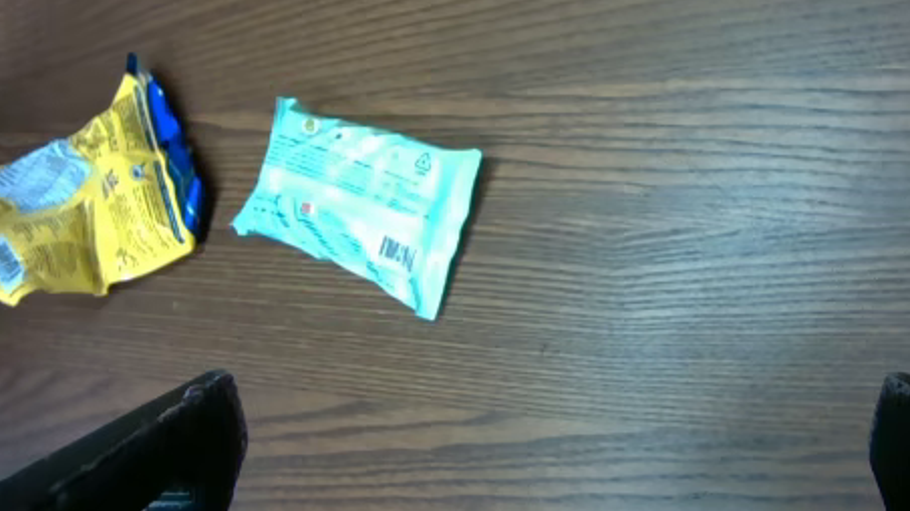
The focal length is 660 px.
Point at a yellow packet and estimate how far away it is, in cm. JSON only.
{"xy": [73, 220], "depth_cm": 40.7}
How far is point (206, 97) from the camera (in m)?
0.414
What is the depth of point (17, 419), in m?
0.418
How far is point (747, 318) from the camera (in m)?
0.294
